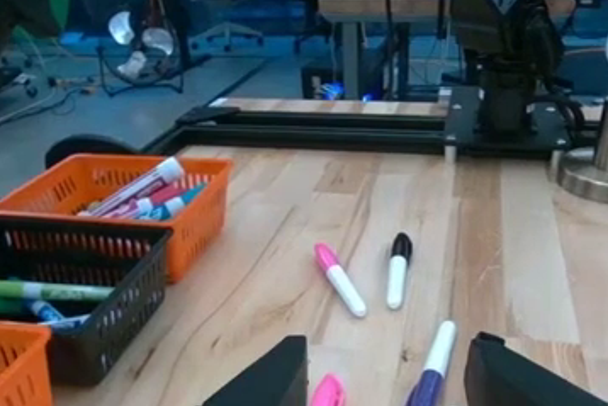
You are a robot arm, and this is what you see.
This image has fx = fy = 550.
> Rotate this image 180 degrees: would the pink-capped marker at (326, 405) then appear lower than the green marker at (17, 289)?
no
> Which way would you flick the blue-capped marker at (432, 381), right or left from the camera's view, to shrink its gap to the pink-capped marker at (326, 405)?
left
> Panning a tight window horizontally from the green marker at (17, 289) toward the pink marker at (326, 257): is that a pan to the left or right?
right
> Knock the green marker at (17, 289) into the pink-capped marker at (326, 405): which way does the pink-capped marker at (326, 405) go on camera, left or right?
right
